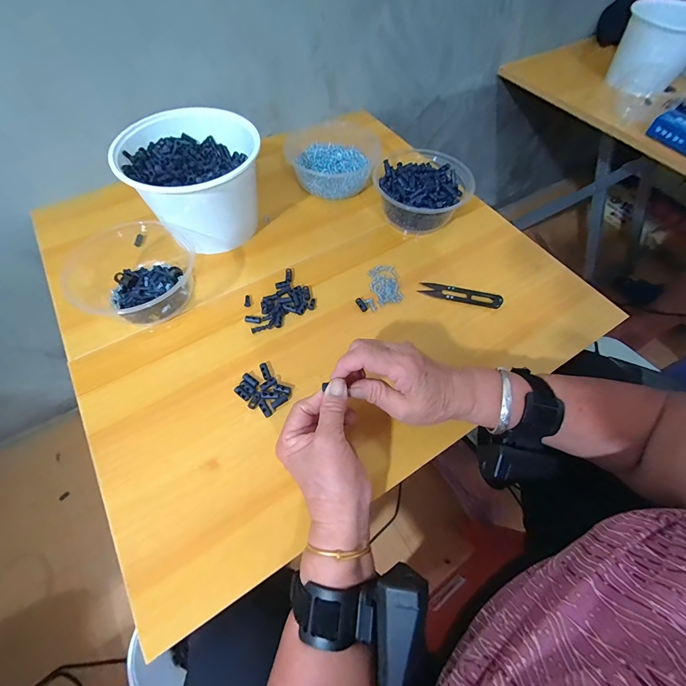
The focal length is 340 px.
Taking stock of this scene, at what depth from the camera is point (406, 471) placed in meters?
0.319

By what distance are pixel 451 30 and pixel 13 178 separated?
2.397 ft

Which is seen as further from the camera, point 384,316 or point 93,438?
point 384,316

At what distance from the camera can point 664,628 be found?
165 millimetres

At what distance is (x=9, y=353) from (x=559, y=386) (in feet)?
2.787

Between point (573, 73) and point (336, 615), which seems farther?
point (573, 73)

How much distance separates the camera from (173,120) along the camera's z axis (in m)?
0.419

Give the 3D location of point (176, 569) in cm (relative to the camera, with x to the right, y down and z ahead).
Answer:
(-13.3, 18.2, 26.9)

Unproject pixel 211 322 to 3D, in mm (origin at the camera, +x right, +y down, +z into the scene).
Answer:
(-152, -24, 387)

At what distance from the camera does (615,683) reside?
0.527ft

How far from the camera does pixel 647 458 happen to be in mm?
283

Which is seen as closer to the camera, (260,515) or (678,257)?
(260,515)

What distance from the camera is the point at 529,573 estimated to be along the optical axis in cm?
28.7

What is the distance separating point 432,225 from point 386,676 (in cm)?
44.6

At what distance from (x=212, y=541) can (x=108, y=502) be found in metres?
0.100

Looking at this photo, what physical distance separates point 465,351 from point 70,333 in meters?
0.447

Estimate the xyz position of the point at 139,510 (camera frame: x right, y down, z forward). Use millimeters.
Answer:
(-177, 145, 292)

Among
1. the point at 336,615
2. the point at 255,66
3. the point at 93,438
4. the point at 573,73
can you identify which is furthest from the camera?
the point at 573,73

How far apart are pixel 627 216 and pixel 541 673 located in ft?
3.838

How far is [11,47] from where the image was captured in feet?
1.359

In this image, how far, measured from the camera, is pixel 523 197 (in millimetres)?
993

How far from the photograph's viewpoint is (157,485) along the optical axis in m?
0.304

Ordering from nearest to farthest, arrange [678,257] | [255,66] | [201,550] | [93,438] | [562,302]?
[201,550] → [93,438] → [562,302] → [255,66] → [678,257]
